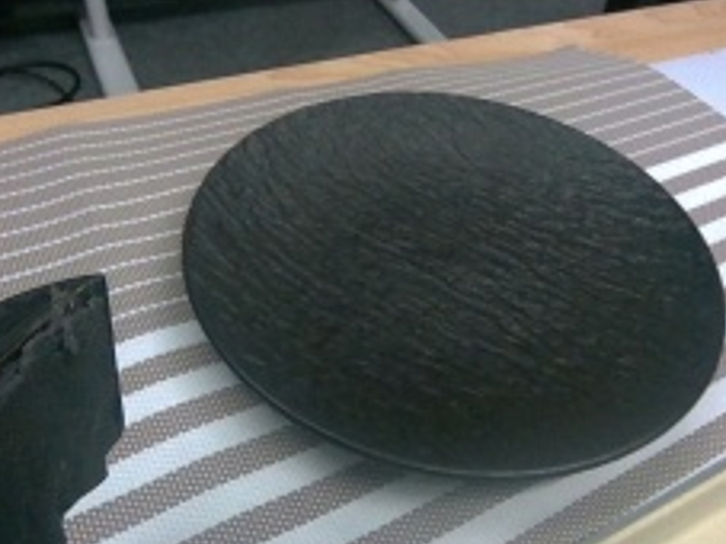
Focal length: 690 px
The segment joining the plate at pixel [420, 216] and point [20, 456] has a length of 24.1 centimeters.
Checking point [75, 209] against point [590, 372], the farther from the camera turns out to be point [75, 209].
The estimated depth of the plate at pixel [420, 216] from the camera is 30.0 centimeters.
The straight-line distance between point [398, 164] and point [75, 209] is 14.2 centimeters.
The actual distance between point [247, 209] and point [590, 372] is close to 14.5 centimeters.
Point [20, 456] has a depth from the camera of 7.0 centimeters.
From the camera's viewpoint, the farther of point [398, 164] and point [260, 388] is point [398, 164].
Looking through the camera, point [247, 209] is about 28.1 centimeters away.
